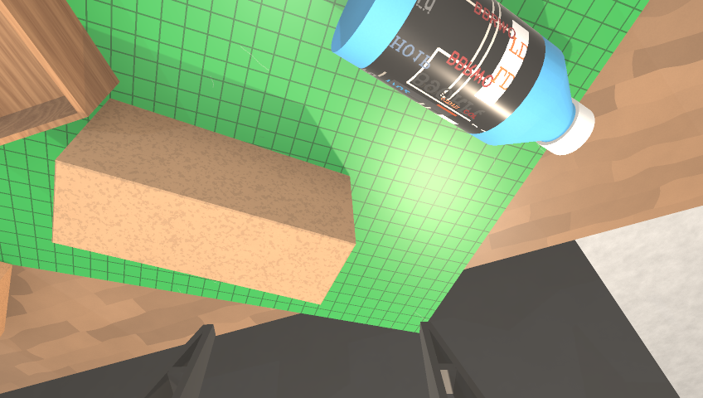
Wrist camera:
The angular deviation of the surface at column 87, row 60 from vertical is 0°.
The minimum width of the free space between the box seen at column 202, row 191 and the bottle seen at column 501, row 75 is 76 mm.
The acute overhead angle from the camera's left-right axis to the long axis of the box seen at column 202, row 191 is 23°.
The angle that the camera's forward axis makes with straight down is 38°.
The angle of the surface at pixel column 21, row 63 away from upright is 90°.
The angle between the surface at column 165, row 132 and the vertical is 0°.
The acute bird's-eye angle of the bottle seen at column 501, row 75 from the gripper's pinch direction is 32°.
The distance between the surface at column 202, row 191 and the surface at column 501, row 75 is 157 mm.
